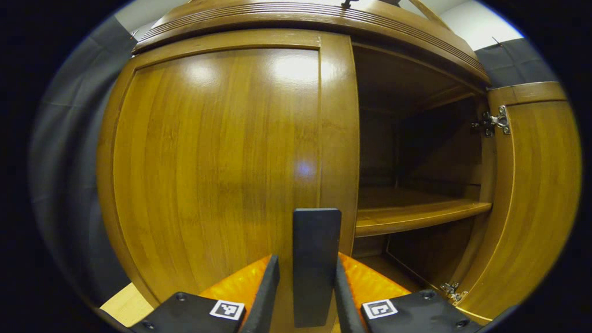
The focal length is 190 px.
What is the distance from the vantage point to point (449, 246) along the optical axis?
25.5 cm

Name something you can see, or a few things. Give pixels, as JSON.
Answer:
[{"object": "small knob", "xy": [348, 0]}, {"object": "shelf", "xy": [413, 213]}]

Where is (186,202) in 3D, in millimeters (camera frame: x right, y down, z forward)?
(-95, 34, 137)

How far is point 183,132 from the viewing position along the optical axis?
0.14m

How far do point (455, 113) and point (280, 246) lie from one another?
404mm

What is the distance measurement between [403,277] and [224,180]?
1.771 feet

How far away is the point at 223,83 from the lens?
0.451 ft

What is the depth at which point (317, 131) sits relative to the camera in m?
0.14

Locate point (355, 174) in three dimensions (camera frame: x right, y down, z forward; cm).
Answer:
(4.7, 0.7, 14.1)

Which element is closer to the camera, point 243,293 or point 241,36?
point 243,293

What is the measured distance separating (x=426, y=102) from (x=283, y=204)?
368 mm

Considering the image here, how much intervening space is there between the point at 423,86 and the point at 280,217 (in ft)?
1.01

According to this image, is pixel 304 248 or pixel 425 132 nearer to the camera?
pixel 304 248

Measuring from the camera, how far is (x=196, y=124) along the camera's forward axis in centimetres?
13.7

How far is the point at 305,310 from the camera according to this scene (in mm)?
112

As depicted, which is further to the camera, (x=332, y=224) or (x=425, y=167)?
(x=425, y=167)

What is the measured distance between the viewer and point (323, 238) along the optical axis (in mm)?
113

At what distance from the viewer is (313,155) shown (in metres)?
0.14
